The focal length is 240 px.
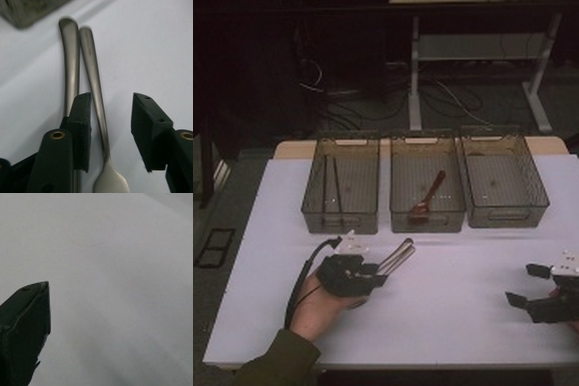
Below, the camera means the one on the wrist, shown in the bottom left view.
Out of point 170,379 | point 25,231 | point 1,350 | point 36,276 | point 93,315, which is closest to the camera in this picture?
point 1,350

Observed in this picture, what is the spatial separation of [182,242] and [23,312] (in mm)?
139

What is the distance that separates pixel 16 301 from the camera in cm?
8.2

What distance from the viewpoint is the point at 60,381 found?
0.132 metres

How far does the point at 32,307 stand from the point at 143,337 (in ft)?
0.256

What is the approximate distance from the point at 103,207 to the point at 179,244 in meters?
0.077

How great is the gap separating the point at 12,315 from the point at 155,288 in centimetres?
10.5

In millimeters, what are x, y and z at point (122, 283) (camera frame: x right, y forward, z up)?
(18, 162, 4)

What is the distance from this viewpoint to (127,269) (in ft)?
0.552

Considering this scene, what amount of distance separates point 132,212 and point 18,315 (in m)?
0.158

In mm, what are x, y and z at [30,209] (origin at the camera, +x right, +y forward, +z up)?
(-61, 223, 75)

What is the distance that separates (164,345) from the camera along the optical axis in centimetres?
13.4

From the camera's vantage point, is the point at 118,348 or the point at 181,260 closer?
the point at 118,348

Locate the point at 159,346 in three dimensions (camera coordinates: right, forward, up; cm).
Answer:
(3.5, 13.4, -3.2)

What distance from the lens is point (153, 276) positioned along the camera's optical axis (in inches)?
6.35

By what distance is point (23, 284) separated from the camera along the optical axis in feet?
0.570

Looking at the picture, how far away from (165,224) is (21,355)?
0.155 m

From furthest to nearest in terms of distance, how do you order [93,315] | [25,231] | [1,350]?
[25,231], [93,315], [1,350]

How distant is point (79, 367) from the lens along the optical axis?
0.442ft

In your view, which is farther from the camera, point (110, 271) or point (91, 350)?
point (110, 271)

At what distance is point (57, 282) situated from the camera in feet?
0.559

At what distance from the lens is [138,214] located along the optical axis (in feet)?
0.655
